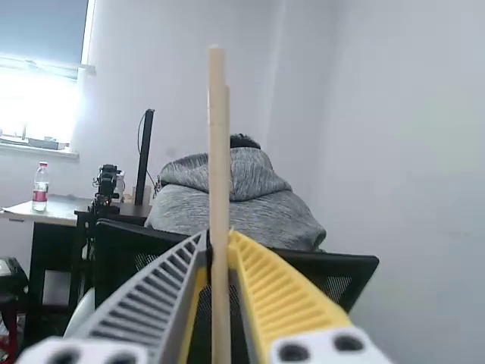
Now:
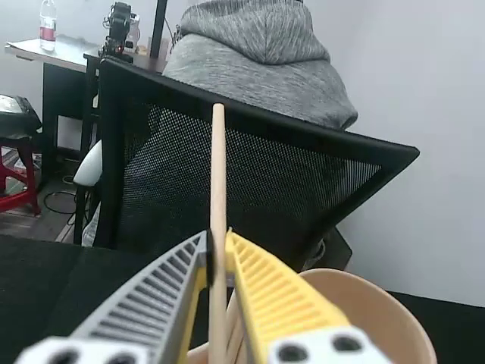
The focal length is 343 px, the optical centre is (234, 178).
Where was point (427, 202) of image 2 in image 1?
[416, 307]
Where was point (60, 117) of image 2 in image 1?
[47, 271]
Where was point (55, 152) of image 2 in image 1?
[40, 310]
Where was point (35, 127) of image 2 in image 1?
[22, 286]
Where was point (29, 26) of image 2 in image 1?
[22, 191]
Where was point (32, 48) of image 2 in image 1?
[25, 210]
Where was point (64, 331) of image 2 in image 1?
out of view
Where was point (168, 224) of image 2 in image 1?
out of view
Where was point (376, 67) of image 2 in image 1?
[337, 186]
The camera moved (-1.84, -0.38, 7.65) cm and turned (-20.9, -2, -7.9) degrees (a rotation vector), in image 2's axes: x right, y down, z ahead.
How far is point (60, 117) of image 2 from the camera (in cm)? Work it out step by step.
In image 1: (47, 271)
Lens distortion: small
Corrected for the turn = (47, 271) rotated by (20.9, 2, 7.9) degrees = (63, 119)
Disparity in x = 63 - 60 = 3 px, too small to triangulate
Depth by eye ≈ 186.5 cm
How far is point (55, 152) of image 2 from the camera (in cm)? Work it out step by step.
In image 1: (40, 310)
Lens distortion: small
Corrected for the turn = (40, 310) rotated by (20.9, 2, 7.9) degrees = (59, 154)
Disparity in x = 59 - 55 = 4 px, too small to triangulate
Depth by eye ≈ 186.1 cm
